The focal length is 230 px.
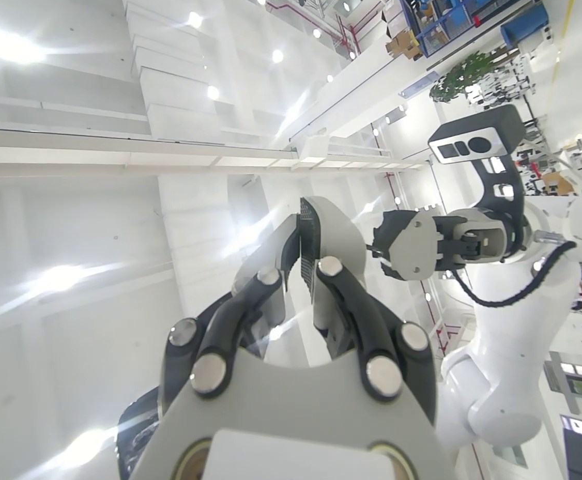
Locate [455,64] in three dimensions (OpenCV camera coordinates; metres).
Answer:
(3.231, -3.446, 3.994)

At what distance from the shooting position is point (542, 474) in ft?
15.848

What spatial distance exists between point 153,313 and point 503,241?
4.932m

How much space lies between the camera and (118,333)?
13.124 ft

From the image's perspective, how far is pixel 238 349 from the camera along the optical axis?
7.3 centimetres

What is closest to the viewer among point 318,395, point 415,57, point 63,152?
point 318,395

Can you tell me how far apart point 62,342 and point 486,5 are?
308.48 inches

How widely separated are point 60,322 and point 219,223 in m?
2.623

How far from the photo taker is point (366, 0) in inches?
189.31

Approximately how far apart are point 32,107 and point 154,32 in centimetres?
221.0

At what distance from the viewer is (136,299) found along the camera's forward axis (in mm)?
4125

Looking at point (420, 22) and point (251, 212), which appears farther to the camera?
point (251, 212)

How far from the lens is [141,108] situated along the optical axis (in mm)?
3702

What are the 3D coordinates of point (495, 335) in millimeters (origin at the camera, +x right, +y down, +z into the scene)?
(307, 140, 356)

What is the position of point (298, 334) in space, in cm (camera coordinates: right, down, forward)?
(17.5, 192.4, 512.7)

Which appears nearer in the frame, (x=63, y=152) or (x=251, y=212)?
(x=63, y=152)

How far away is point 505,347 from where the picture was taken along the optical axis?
351 millimetres

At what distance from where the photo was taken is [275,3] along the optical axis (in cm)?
504.1

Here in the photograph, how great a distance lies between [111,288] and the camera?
154.77 inches

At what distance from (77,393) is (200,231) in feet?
8.563

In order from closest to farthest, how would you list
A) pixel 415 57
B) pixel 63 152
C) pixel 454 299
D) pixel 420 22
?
1. pixel 63 152
2. pixel 420 22
3. pixel 415 57
4. pixel 454 299

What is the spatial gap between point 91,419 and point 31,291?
6.120 feet

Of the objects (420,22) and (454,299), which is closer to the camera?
(420,22)
